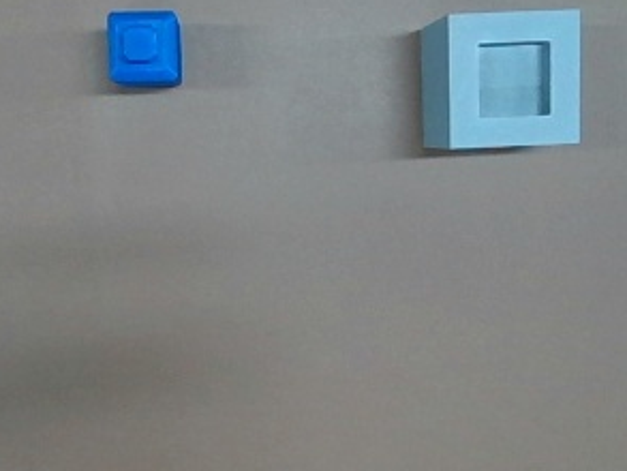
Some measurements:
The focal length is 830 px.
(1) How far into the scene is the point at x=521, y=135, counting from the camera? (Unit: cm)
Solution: about 57.3 centimetres
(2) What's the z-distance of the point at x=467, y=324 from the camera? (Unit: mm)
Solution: about 667 millimetres
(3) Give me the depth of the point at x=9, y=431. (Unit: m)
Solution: about 0.637 metres
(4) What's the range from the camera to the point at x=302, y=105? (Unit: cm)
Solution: about 63.5 centimetres
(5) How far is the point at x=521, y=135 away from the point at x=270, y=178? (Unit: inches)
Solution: about 7.4 inches
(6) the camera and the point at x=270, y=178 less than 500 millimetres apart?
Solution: no
